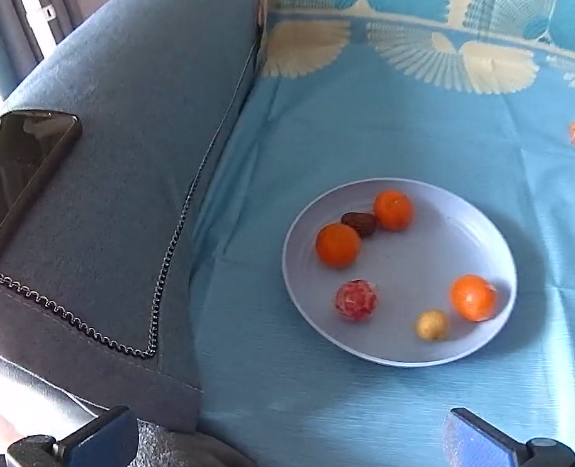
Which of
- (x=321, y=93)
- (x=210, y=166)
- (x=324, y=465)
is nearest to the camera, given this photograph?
(x=324, y=465)

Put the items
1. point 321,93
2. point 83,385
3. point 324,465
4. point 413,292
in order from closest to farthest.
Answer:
point 83,385, point 324,465, point 413,292, point 321,93

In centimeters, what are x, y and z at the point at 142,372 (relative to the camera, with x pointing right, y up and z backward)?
(-9.2, -8.6, -27.7)

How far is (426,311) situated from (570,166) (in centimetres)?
30.9

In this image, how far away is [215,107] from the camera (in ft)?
1.621

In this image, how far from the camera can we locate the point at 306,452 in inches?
11.94

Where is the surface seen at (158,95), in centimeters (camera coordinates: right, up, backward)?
(-11.4, 12.5, -39.6)

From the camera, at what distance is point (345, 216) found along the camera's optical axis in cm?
42.6

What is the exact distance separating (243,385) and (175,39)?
349 mm

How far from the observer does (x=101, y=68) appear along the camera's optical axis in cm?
37.3

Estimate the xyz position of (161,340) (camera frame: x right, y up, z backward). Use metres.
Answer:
(-0.088, -0.073, -0.312)

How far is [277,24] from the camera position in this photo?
26.76 inches

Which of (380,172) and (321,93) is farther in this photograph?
(321,93)

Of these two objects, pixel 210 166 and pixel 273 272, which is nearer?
pixel 273 272

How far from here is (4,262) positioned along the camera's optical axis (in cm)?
23.7

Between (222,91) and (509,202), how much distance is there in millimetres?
337

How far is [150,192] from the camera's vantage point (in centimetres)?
35.3

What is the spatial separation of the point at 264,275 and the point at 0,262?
0.222 meters

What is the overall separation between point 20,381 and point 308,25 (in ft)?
2.077

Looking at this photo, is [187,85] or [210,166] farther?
[210,166]

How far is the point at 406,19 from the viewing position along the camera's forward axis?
67.0 centimetres

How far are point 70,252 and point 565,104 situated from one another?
65.3 cm

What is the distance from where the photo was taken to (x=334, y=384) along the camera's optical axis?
33.3cm
